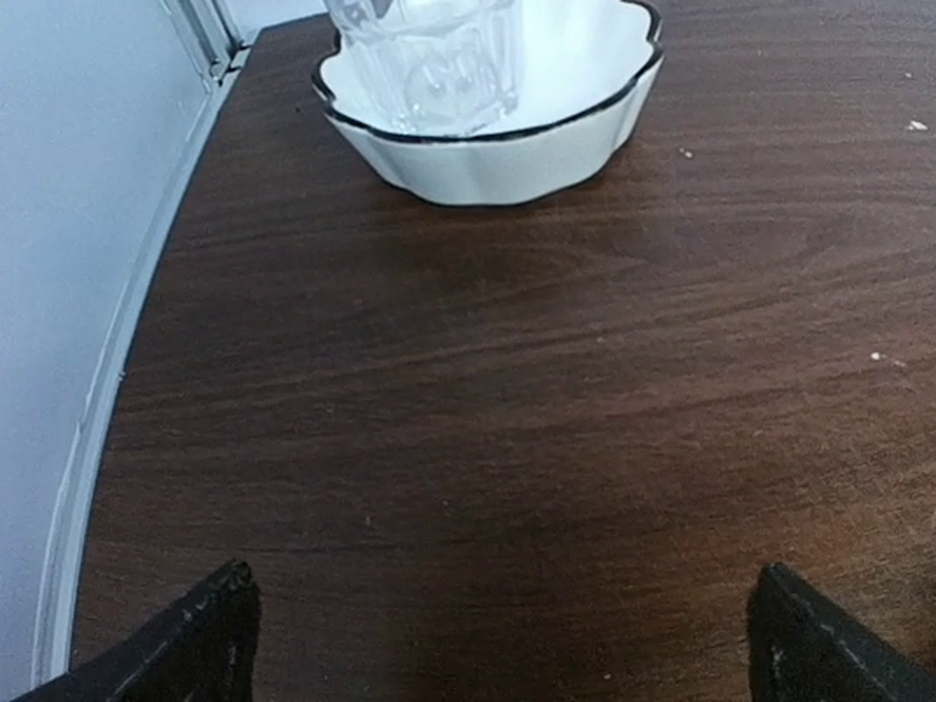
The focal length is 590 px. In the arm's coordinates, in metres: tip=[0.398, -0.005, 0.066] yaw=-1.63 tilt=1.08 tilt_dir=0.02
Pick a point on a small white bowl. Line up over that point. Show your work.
Small white bowl: pixel (594, 55)
Spot straight below the gripper: (534, 630)
Error right in the image ≈ 0.035 m
Error up in the image ≈ 0.221 m
Image right, in the arm's axes = (cos(yaw), sin(yaw)) = (cos(-1.63), sin(-1.63)) = (-0.059, -0.998)
Image up, in the arm's axes = (-sin(yaw), cos(yaw)) = (0.998, -0.059)
Move = error right · image right + error up · image up = 0.035 · (-0.059, -0.998) + 0.221 · (0.998, -0.059) = (0.218, -0.048) m
Target = tip + move = (0.398, -0.005) + (0.218, -0.048) = (0.616, -0.053) m
Distance to move = √(0.218² + (-0.048)²) = 0.223 m
Already lined up (within 0.02 m)? 0.223 ≥ 0.02, so no
